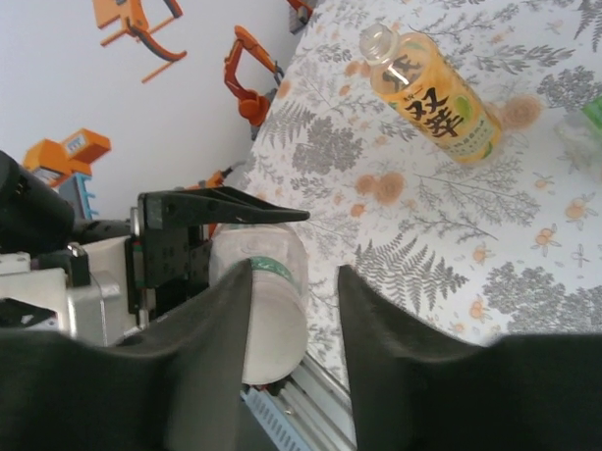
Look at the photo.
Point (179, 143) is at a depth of 77.0 centimetres.
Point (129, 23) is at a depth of 64.8 centimetres.
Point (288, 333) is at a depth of 15.1 centimetres.
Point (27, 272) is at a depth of 17.8 centimetres.
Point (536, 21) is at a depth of 43.3 centimetres.
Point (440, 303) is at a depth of 42.8 centimetres.
